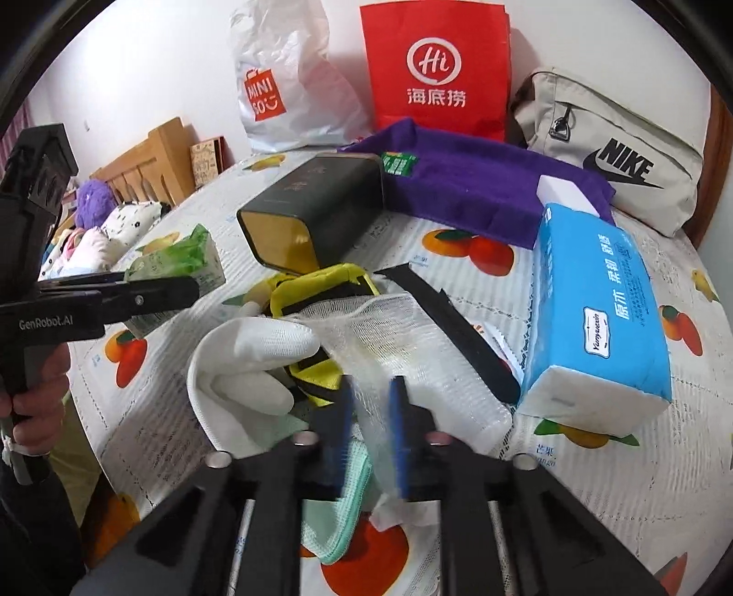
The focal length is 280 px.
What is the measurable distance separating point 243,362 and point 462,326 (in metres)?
0.13

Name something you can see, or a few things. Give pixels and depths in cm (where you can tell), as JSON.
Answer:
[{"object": "white glove", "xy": [248, 358], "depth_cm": 12.5}, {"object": "white mesh cloth", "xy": [403, 349]}, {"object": "black strip", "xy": [458, 330], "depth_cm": 17.2}, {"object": "mint cloth", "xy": [339, 504]}, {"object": "white sponge", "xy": [564, 193], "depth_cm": 23.3}, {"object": "blue tissue pack", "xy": [596, 312], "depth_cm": 11.0}]

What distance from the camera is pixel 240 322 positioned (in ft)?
0.42

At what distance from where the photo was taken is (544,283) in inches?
6.11

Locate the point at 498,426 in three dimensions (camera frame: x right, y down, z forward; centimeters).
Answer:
(6.4, 5.9, 12.6)

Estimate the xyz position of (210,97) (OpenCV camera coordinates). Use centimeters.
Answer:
(-49.0, -64.4, 55.7)

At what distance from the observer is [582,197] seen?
0.23 m

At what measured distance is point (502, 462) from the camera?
69 millimetres

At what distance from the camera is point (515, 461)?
66mm

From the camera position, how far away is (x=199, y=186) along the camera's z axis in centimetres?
77.0

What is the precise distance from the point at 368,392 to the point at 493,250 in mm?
177

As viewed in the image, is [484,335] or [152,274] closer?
[152,274]

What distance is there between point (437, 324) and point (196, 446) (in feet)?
0.58

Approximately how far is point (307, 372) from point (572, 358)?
5.16 inches

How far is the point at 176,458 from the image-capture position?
0.436ft

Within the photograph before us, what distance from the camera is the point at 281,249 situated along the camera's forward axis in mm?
211

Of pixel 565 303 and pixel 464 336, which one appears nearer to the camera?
pixel 565 303

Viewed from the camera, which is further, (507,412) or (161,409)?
(161,409)
